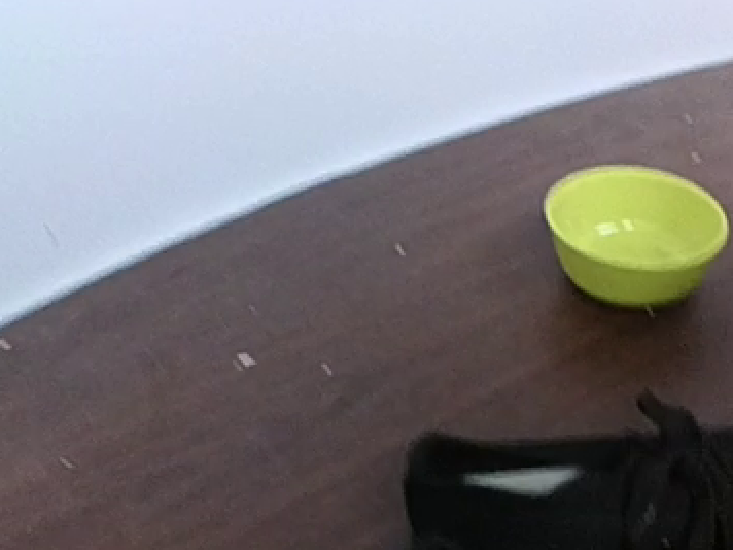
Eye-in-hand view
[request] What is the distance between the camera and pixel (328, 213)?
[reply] Close to 0.55 metres.
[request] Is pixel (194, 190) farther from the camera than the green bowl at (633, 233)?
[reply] Yes.
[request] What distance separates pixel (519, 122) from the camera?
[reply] Somewhere near 0.64 metres.
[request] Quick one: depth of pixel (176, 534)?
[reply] Pixel (176, 534) sits about 0.33 metres away.
